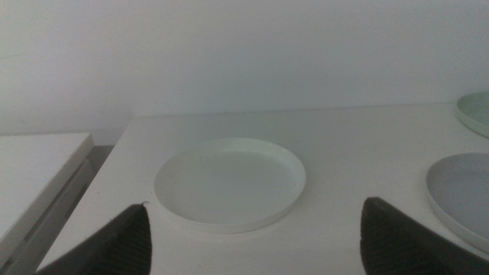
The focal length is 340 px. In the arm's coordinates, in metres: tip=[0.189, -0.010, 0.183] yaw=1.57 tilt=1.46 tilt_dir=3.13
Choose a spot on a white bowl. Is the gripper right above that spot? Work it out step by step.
White bowl: pixel (230, 183)
Going straight down, the gripper lands: below the image
Offset right in the image ≈ -0.023 m
Offset up in the image ≈ 0.265 m
Image right, in the arm's axes = (cos(yaw), sin(yaw)) = (cos(1.57), sin(1.57)) = (0.001, 1.000)
Image up, in the arm's axes = (-sin(yaw), cos(yaw)) = (-1.000, 0.001)
Move = offset right * image right + offset up * image up = -0.023 * (0.001, 1.000) + 0.265 * (-1.000, 0.001) = (-0.265, -0.023) m
Goal = tip + move = (0.189, -0.010) + (-0.265, -0.023) = (-0.076, -0.033) m
Distance to move = sqrt((-0.265)^2 + (-0.023)^2) = 0.266 m
Lined up (within 0.02 m)? 0.266 >= 0.02, so no
